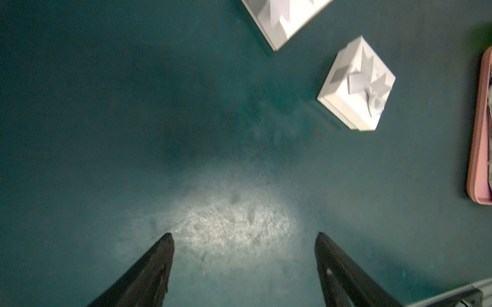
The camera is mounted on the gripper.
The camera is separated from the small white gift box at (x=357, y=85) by 202 mm.
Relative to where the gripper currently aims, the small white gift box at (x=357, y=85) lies 134 mm right and 58 mm up.
